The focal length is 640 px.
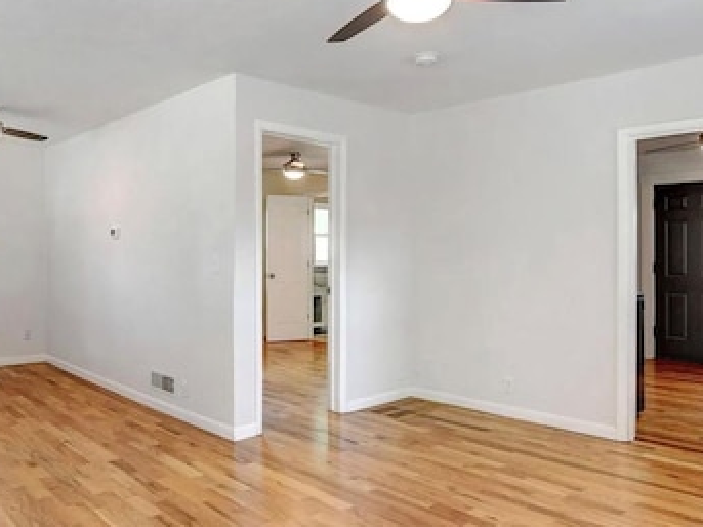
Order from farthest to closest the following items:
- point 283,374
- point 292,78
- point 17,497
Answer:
point 283,374 > point 292,78 > point 17,497

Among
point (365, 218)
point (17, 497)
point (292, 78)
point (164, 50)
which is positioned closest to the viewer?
point (17, 497)

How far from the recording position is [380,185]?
5.43 metres

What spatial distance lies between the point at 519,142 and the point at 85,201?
4.05 metres

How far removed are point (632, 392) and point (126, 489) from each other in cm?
334

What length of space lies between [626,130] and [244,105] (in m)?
2.51

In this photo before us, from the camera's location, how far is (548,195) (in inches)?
194

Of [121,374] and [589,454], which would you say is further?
[121,374]

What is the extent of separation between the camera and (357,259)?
520 centimetres

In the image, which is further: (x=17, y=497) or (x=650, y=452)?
(x=650, y=452)

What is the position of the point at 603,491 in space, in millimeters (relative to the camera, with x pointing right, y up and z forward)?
(1311, -1208, 3480)

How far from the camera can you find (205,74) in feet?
14.0

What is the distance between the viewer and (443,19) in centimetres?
346

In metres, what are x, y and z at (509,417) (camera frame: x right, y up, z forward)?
(1.19, -1.19, 5.03)

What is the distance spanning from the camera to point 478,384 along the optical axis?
526 cm

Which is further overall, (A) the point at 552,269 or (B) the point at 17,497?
(A) the point at 552,269

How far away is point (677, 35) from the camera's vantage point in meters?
3.85

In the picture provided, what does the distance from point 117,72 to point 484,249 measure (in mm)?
3049

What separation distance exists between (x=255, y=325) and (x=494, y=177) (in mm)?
2241

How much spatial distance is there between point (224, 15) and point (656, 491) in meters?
3.33

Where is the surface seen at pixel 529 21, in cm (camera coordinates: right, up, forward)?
(89, 123, 352)

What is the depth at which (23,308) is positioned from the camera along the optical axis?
679 centimetres

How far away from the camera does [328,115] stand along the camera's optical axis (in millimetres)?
4937
